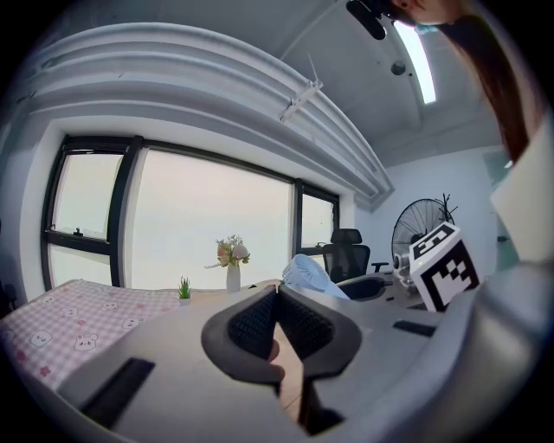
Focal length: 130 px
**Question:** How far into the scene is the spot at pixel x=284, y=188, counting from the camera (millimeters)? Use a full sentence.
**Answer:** Relative to the camera, the spot at pixel x=284, y=188 sits at a depth of 1526 mm.

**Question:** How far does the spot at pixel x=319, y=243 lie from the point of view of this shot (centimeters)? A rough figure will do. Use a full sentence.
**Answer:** Relative to the camera, the spot at pixel x=319, y=243 sits at a depth of 179 cm.

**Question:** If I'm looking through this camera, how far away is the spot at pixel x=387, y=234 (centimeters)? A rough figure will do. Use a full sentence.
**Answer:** The depth of the spot at pixel x=387, y=234 is 208 cm.

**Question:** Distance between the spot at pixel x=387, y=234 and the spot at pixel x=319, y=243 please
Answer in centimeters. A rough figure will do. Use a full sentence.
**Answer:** The straight-line distance between the spot at pixel x=387, y=234 and the spot at pixel x=319, y=243 is 155 cm.

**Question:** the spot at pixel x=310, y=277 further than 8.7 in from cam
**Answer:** no

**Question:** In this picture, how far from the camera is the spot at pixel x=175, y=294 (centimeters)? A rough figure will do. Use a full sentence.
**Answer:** The spot at pixel x=175, y=294 appears at a camera distance of 53 cm.

